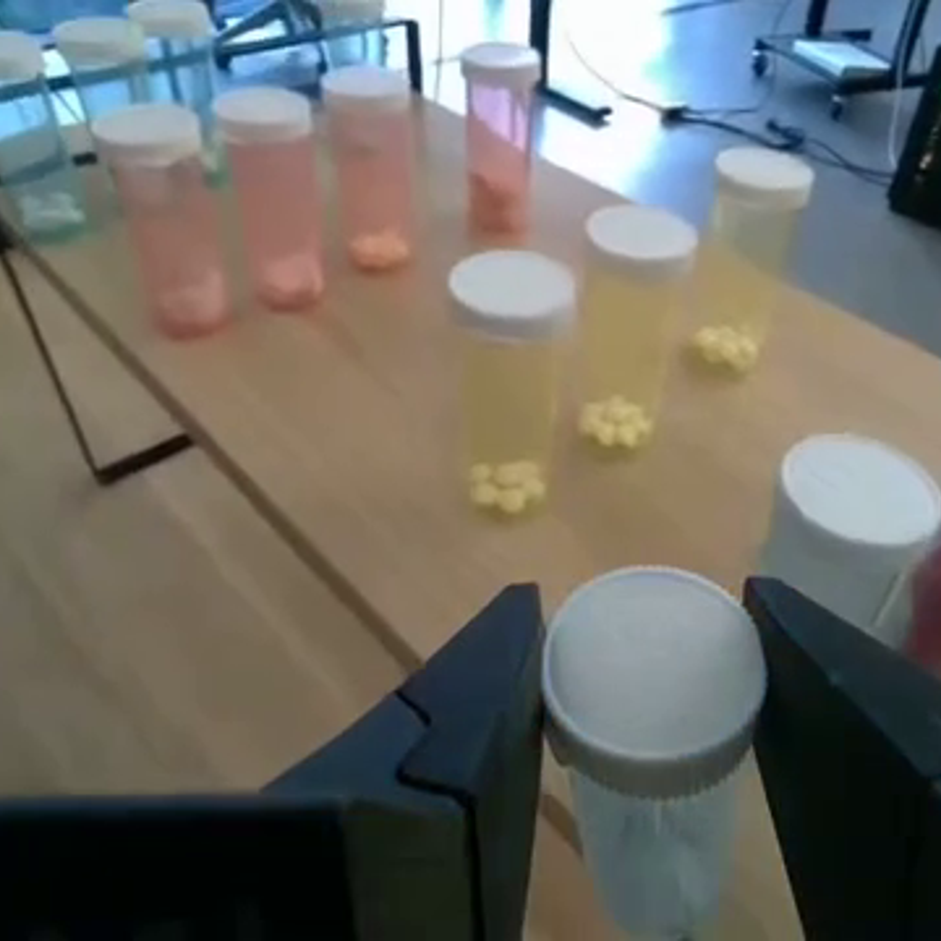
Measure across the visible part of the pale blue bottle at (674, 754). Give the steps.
True size ≈ 2.1 cm
Edges: (552, 754), (746, 754)
Apparent size = 746 - 552 = 194 px
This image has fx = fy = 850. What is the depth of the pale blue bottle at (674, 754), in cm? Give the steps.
Distance from the camera = focal length * true size / apparent size = 850 * 2.1 / 194 = 9.2 cm
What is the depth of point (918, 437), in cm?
24.6
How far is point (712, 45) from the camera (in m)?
3.582
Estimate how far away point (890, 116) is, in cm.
315.1
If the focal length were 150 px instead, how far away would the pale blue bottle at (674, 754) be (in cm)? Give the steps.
Distance from the camera = focal length * true size / apparent size = 150 * 2.1 / 194 = 1.6 cm
